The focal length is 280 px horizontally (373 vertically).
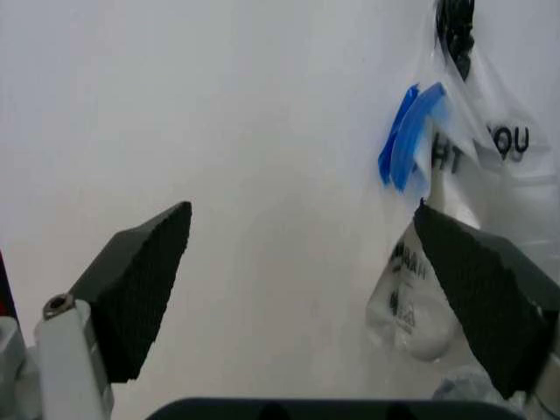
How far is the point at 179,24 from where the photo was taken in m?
0.432

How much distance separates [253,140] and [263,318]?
0.794 feet

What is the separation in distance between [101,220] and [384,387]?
0.571 m

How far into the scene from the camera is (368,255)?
50.3 cm

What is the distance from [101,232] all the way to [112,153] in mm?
106

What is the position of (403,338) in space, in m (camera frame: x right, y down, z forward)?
(0.207, 0.157, 0.464)

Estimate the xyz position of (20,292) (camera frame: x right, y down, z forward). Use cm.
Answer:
(-45.9, 10.9, 50.1)

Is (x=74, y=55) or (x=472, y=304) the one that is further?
(x=74, y=55)

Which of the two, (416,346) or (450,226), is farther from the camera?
(416,346)

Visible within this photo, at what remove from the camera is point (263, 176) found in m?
0.475

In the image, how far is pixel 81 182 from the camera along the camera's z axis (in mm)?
470

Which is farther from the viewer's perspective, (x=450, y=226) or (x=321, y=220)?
(x=321, y=220)

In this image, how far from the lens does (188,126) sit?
0.459 metres

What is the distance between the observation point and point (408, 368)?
0.543 m

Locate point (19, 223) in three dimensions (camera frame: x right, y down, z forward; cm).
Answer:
(-44.1, 1.6, 48.0)

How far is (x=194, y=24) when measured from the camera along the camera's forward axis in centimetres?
43.2

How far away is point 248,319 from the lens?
521 mm

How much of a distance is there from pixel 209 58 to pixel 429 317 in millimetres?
454

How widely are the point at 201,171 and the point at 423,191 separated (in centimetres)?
34.0

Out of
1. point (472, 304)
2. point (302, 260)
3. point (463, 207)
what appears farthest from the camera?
point (302, 260)

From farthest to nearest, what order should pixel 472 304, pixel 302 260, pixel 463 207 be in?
1. pixel 302 260
2. pixel 463 207
3. pixel 472 304

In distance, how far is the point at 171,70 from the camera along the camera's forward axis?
443 mm

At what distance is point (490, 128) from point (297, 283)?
0.356 metres
